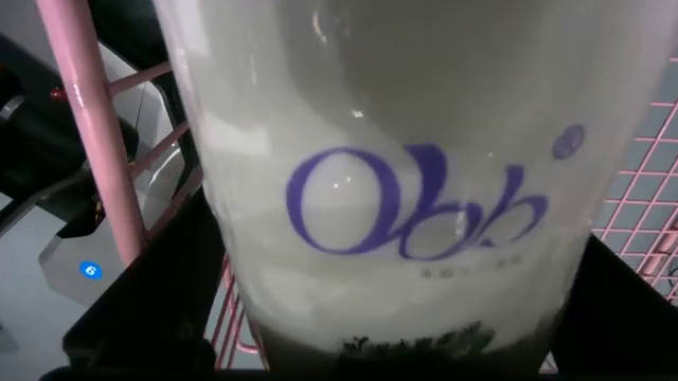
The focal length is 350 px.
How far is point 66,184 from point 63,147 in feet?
0.245

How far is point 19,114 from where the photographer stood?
64.3 centimetres

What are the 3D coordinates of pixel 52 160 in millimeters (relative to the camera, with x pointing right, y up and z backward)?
(-571, 62, -694)

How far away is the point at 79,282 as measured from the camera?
0.790 m

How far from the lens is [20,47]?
0.573 metres

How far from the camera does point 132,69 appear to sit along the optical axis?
0.579m

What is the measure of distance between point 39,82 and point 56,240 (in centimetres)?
33.5

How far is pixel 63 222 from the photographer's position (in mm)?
790

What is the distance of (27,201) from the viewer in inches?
25.46

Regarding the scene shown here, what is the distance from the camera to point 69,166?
28.13 inches

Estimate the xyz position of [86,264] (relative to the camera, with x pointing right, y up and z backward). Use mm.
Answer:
(-550, -161, -760)

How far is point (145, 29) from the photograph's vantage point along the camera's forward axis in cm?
76.8

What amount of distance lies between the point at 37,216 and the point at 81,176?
168mm

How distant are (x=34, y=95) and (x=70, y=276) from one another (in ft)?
1.327
